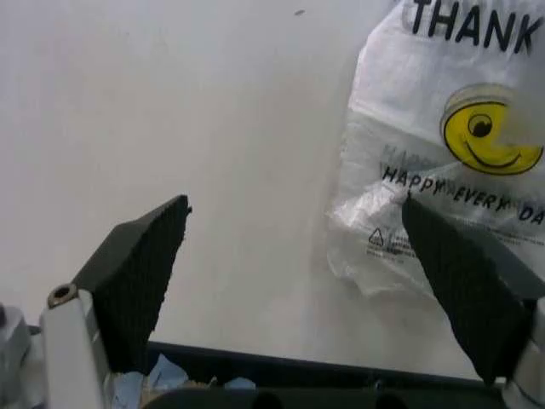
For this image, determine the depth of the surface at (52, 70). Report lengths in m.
0.32 metres

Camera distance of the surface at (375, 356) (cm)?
46 centimetres

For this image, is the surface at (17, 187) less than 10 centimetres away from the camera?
nope

